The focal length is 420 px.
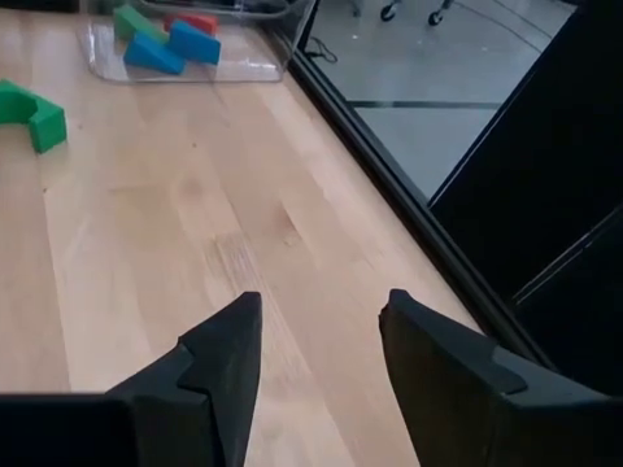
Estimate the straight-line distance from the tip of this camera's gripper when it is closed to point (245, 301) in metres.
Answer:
0.023

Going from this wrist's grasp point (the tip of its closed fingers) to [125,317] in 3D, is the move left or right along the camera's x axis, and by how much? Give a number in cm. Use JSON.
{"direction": "left", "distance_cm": 12.3}

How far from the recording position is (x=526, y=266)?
1.386m

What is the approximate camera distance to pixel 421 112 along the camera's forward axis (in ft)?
8.332

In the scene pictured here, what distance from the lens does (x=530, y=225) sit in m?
1.373

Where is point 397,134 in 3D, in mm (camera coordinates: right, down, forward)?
(455, -529, 2278)

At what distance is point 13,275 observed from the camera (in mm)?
256

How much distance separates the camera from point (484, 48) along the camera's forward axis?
144.84 inches

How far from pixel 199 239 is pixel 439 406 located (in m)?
0.272

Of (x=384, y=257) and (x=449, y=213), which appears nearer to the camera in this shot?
(x=384, y=257)

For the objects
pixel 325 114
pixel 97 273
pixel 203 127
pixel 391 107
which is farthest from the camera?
pixel 391 107

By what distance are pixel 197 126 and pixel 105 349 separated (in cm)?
24.7

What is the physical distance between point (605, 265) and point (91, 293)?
51.95 inches

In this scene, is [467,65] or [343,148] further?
[467,65]

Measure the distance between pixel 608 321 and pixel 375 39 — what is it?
8.292 ft

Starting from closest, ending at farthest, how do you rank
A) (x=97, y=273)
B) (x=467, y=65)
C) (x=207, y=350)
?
(x=207, y=350) < (x=97, y=273) < (x=467, y=65)

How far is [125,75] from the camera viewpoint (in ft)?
1.411

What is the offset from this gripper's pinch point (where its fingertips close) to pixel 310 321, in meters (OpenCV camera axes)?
(-0.004, 0.045, 0.197)

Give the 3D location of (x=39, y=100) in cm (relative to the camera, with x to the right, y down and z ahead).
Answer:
(-21.9, -10.7, 32.4)

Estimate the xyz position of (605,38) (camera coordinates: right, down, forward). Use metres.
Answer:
(0.757, -0.505, 1.132)

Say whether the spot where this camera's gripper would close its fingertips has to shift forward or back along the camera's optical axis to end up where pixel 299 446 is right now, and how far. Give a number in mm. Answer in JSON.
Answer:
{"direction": "forward", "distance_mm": 136}

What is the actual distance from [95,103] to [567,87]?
4.231ft

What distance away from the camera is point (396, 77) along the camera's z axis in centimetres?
274.1

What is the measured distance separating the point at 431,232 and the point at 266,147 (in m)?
0.182

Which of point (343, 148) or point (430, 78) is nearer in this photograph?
point (343, 148)

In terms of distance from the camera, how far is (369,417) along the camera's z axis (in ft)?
0.893

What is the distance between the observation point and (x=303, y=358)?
28.4 cm
